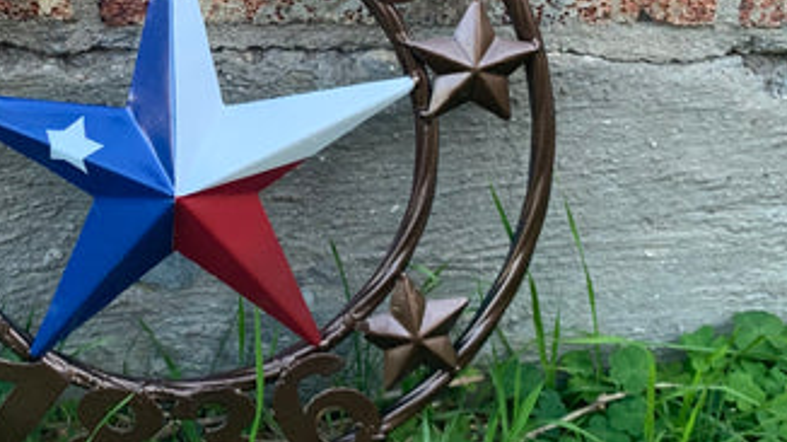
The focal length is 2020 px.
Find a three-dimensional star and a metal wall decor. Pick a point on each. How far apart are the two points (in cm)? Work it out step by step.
Three-dimensional star: pixel (172, 165), depth ~ 69.4 cm
Metal wall decor: pixel (162, 129), depth ~ 69.6 cm
Offset across the image ~ 1.3 cm
Depth offset = 69.6 - 69.4 = 0.2 cm
Straight-line distance = sqrt(offset across the image**2 + depth offset**2) = sqrt(1.3**2 + 0.2**2) = 1.3 cm
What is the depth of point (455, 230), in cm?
77.8
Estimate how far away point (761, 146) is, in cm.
76.9
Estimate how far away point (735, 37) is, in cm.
75.5
